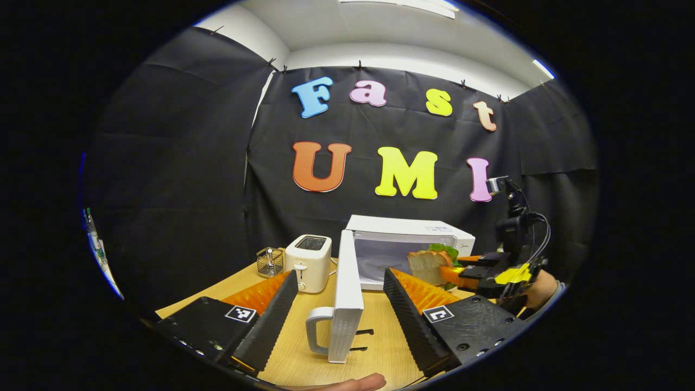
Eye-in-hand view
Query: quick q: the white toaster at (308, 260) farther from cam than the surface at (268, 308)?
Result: Yes
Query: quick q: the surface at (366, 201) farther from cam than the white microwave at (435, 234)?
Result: Yes
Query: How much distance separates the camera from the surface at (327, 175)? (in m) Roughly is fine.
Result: About 0.89 metres
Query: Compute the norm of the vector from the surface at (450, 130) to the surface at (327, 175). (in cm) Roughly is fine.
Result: About 80 centimetres
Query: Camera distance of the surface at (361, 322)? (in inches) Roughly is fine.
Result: About 13 inches
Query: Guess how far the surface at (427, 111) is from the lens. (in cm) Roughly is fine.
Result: About 84 centimetres
